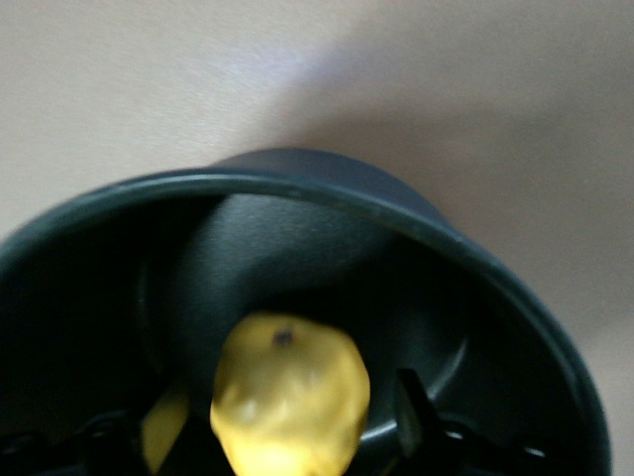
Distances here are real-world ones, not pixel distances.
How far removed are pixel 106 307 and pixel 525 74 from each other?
18.1cm

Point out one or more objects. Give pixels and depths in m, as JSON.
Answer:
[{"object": "potato", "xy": [293, 392], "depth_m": 0.132}]

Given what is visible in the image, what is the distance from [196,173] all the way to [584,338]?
0.18m

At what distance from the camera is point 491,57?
13.5cm

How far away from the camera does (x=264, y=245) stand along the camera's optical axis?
164 mm

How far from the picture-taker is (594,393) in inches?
3.21

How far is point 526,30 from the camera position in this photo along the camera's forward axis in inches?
5.17

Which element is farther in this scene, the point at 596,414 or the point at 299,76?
the point at 299,76

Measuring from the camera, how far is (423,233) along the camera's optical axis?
0.228 feet

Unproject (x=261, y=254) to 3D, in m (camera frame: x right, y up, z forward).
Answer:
(-0.025, -0.006, 0.165)

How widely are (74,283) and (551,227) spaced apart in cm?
17.5

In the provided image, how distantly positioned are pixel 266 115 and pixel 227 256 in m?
0.06

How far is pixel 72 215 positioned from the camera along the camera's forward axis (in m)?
0.07

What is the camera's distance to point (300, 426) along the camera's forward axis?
0.428 feet

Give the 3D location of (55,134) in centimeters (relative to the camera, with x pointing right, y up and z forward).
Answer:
(-11.2, 4.5, 16.1)

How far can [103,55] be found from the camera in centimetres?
14.9

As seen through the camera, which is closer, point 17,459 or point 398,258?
point 17,459

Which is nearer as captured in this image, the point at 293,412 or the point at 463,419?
the point at 293,412
